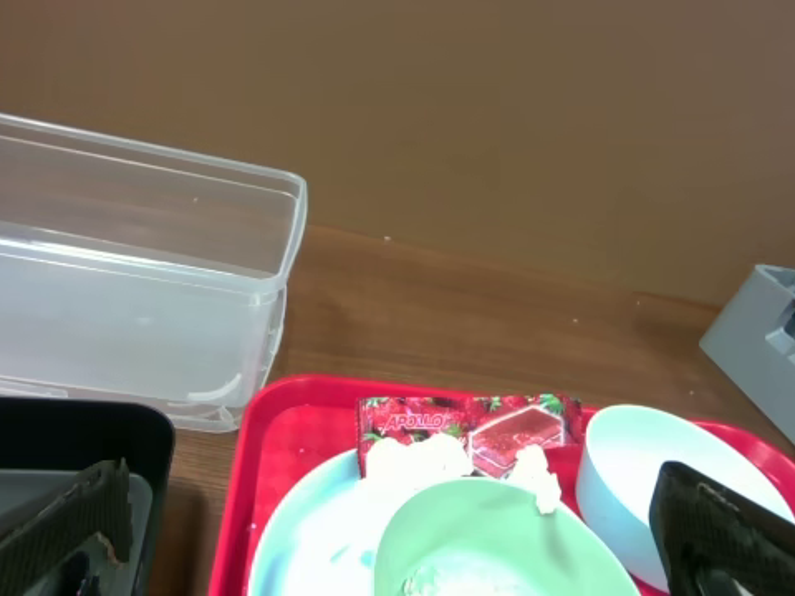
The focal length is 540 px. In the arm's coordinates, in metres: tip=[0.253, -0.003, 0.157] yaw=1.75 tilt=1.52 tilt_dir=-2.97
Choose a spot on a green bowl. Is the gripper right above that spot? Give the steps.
Green bowl: at (469, 528)
Where the gripper would land: below the image
Error right in the image ≈ 0.073 m
Error up in the image ≈ 0.110 m
Image right, in the arm's axes = (cos(yaw), sin(yaw)) = (cos(1.75), sin(1.75)) = (-0.178, 0.984)
Image up, in the arm's axes = (-sin(yaw), cos(yaw)) = (-0.984, -0.178)
Move = error right × image right + error up × image up = 0.073 × (-0.178, 0.984) + 0.110 × (-0.984, -0.178) = (-0.121, 0.052) m
New position = tip + move = (0.253, -0.003) + (-0.121, 0.052) = (0.132, 0.049) m
Distance to move = √((-0.121)² + 0.052²) = 0.132 m
Lined up (within 0.02 m)? 0.132 ≥ 0.02, so no
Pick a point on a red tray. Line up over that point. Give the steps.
Red tray: at (297, 431)
Where the gripper would land: below the image
Error right in the image ≈ -0.022 m
Error up in the image ≈ 0.184 m
Image right, in the arm's axes = (cos(yaw), sin(yaw)) = (cos(1.75), sin(1.75)) = (-0.178, 0.984)
Image up, in the arm's axes = (-sin(yaw), cos(yaw)) = (-0.984, -0.178)
Move = error right × image right + error up × image up = -0.022 × (-0.178, 0.984) + 0.184 × (-0.984, -0.178) = (-0.177, -0.054) m
New position = tip + move = (0.253, -0.003) + (-0.177, -0.054) = (0.076, -0.057) m
Distance to move = √((-0.177)² + (-0.054)²) = 0.185 m
Lined up to begin with (within 0.02 m)? 0.185 ≥ 0.02, so no
